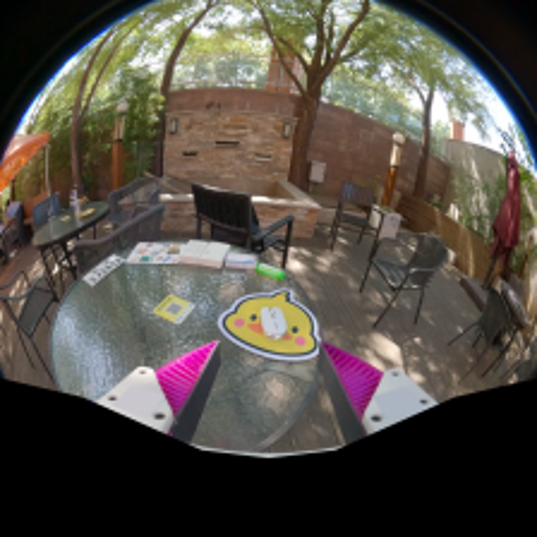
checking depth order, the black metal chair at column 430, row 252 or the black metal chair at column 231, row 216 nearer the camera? the black metal chair at column 231, row 216
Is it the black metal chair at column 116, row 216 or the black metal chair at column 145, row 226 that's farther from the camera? the black metal chair at column 116, row 216
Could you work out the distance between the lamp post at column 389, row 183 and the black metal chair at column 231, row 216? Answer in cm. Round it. roughly 369 centimetres
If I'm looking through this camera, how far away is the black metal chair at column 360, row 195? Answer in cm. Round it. roughly 255 centimetres
